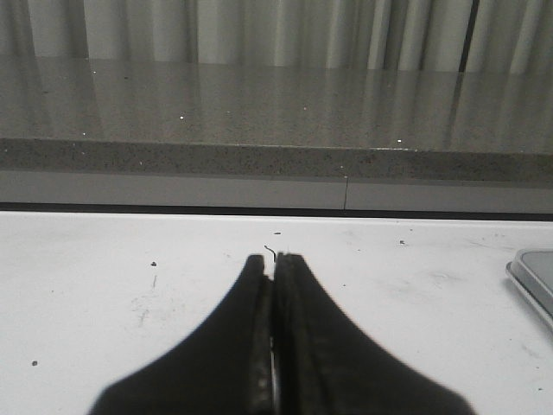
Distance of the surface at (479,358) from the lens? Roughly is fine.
34cm

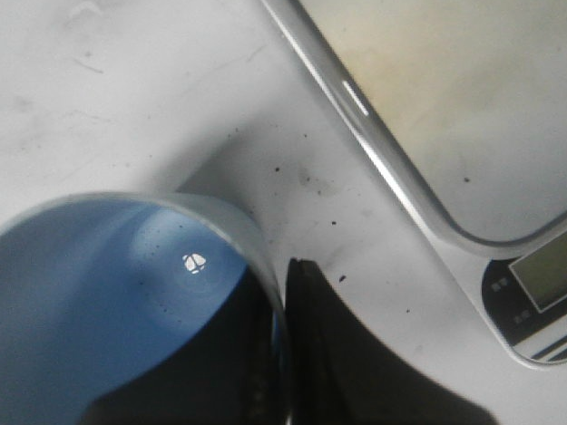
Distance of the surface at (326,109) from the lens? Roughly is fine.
17cm

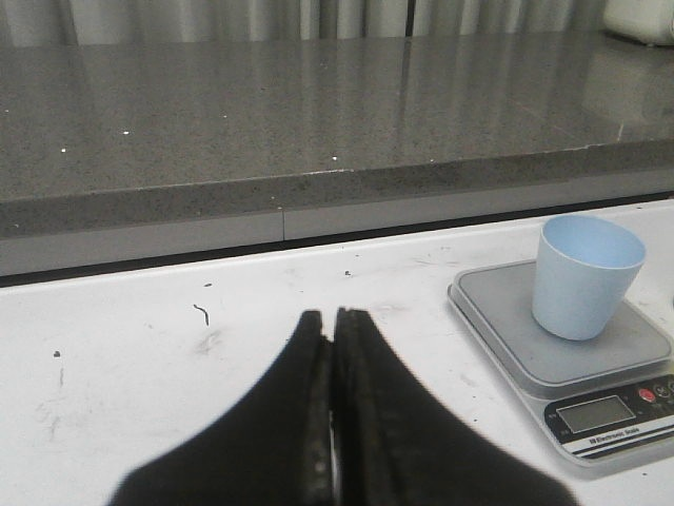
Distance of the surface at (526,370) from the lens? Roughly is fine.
40cm

